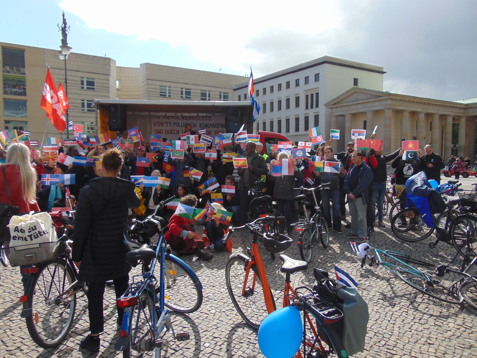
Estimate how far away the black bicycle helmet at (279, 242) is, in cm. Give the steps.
Endpoints: (262, 242), (292, 242)
Actual span ≈ 29.1 cm
Span in pixels = 292 - 262 = 30 px
Focal length ≈ 290 px
Distance = focal length · actual span / span in pixels = 290 · 29.1 / 30 = 281.3 cm
